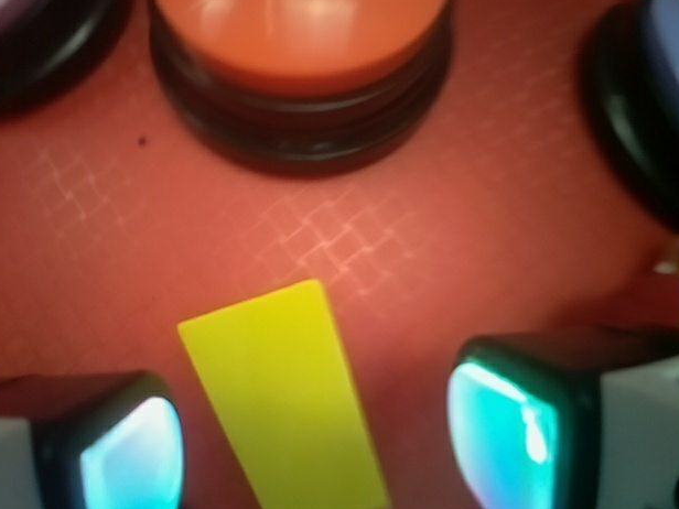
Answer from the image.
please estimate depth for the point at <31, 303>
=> 0.091 m
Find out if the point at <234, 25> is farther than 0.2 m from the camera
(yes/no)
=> No
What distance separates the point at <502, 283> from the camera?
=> 0.102 m
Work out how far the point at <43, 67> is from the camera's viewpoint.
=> 0.092 m
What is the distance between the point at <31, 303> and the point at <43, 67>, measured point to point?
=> 0.067 m
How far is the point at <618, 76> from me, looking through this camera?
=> 0.103 m
